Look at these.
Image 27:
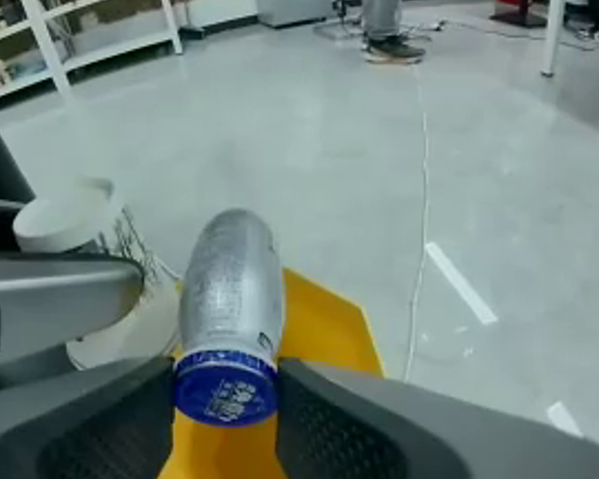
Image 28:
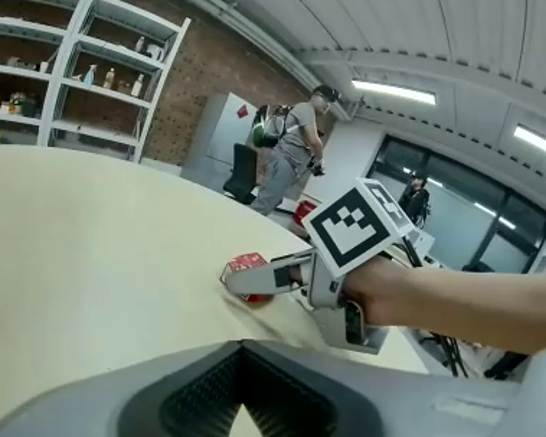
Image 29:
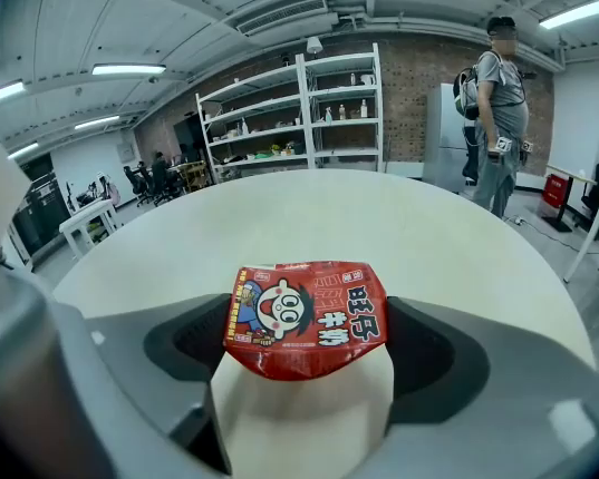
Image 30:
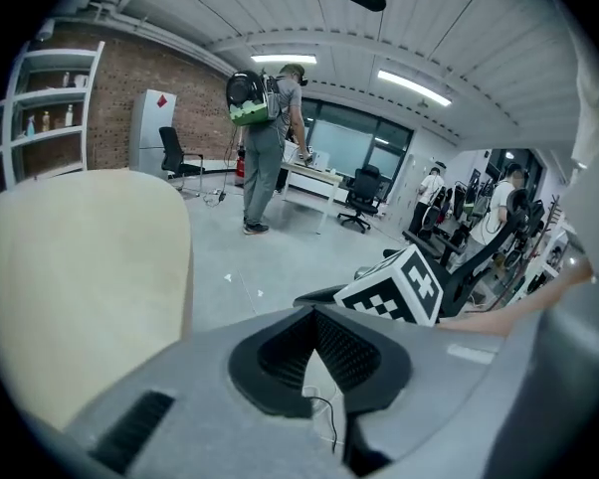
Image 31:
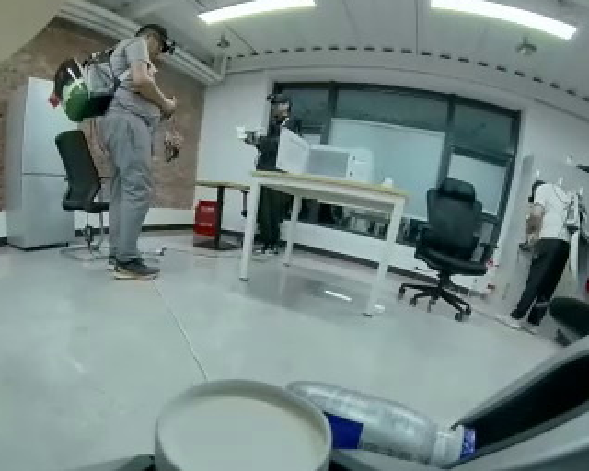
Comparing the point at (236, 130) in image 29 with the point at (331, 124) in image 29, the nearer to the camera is the point at (331, 124) in image 29.
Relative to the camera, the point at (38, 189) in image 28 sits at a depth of 22.7 cm.
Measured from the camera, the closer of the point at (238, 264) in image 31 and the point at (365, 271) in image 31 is the point at (238, 264) in image 31.
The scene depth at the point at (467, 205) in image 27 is 79.3 cm.
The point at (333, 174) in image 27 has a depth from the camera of 92.4 cm.
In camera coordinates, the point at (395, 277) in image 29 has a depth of 17.4 cm.
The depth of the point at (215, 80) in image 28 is 276.0 cm.
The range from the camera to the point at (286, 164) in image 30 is 166.3 cm.
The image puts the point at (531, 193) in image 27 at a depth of 79.9 cm.
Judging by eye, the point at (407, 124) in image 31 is 400.3 cm from the camera.
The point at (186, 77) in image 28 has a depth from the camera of 248.6 cm.
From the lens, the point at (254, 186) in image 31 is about 186.8 cm away.
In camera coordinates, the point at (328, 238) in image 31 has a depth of 409.4 cm.
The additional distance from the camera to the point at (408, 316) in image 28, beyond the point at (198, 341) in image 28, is 2.9 cm.
